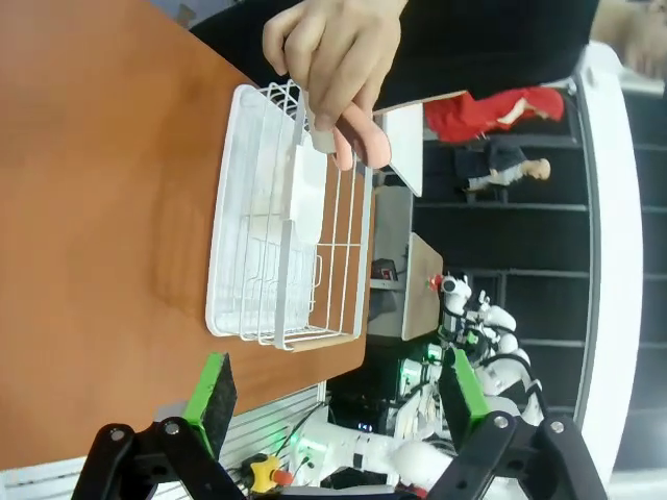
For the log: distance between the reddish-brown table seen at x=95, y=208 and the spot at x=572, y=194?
roughly 5.35 meters
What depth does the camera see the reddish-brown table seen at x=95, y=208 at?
roughly 0.37 meters
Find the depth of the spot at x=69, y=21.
roughly 0.29 meters
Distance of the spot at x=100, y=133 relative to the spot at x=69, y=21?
roughly 0.15 meters
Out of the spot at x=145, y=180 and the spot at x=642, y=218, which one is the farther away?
the spot at x=642, y=218
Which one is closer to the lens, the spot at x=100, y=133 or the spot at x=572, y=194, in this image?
the spot at x=100, y=133
